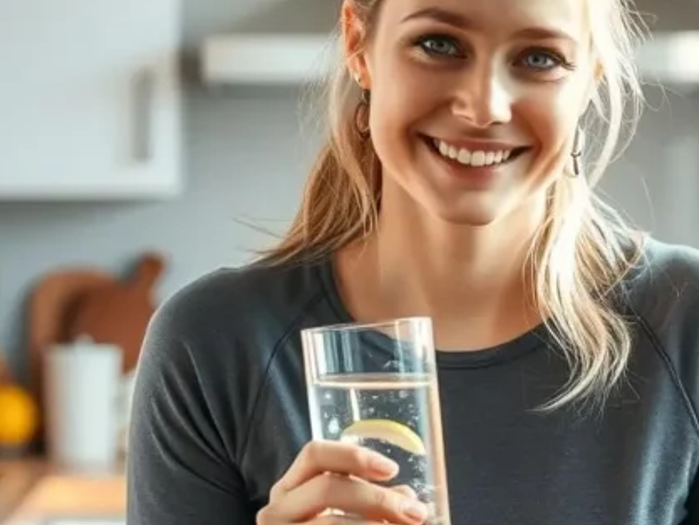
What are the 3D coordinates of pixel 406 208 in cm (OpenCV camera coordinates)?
(5, -5, 188)

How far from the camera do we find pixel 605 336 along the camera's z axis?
70.9 inches

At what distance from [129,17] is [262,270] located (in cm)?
178

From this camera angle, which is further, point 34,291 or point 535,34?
point 34,291

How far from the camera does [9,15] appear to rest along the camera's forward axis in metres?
3.58

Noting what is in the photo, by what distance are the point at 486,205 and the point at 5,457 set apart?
89.3 inches

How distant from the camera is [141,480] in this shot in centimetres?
176

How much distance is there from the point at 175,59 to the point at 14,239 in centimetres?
55

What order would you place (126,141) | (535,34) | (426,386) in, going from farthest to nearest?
1. (126,141)
2. (535,34)
3. (426,386)

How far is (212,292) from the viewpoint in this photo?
1.85 meters

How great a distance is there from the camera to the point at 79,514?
3.42 meters

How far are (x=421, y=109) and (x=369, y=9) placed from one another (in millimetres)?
168

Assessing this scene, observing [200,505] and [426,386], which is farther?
[200,505]

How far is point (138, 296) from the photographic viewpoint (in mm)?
3894

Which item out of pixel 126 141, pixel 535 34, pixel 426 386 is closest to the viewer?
pixel 426 386

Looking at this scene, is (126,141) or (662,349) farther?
(126,141)

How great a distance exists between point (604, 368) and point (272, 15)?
6.77 ft

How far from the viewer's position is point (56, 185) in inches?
141

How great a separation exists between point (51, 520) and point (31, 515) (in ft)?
0.56

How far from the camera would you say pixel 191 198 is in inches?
155

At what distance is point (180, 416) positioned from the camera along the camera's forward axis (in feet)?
5.87

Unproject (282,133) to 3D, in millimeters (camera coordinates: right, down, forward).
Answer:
(-122, -236, 3937)

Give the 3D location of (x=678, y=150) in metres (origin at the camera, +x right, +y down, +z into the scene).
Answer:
(0.61, -0.21, 3.93)
